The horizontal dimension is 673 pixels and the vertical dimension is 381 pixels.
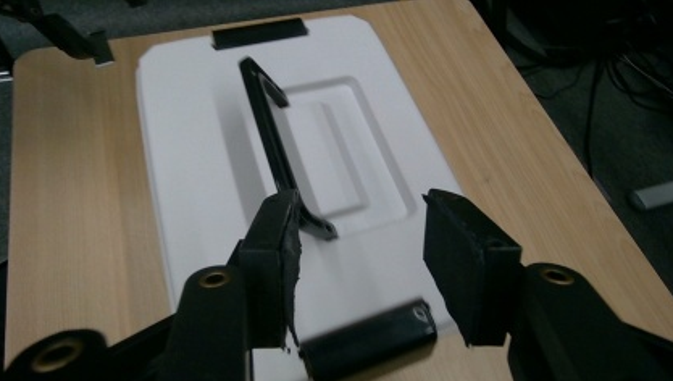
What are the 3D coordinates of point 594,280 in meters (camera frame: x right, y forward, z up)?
(0.262, 0.356, -0.091)

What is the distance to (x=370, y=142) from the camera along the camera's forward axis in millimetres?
224

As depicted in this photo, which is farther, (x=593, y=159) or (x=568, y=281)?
(x=593, y=159)

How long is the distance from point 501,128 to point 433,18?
197 mm

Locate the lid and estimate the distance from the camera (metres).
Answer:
(200, 160), 0.205 metres

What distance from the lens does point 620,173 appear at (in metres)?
1.201

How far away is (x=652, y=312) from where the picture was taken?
348 mm

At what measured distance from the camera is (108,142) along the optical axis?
1.205 feet

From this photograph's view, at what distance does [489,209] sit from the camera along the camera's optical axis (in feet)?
1.237

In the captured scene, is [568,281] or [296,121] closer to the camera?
[568,281]

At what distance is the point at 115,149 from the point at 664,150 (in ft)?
5.502

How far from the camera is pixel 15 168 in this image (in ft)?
1.126

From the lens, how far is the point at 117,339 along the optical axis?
0.947 feet

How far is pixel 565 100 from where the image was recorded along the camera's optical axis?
4.336ft

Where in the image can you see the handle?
(270, 136)

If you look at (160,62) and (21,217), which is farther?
(21,217)

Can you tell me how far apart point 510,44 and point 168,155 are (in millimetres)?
1566

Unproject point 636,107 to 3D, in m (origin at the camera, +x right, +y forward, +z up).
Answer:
(1.152, 1.349, 0.319)

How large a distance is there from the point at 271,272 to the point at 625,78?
184.7 cm
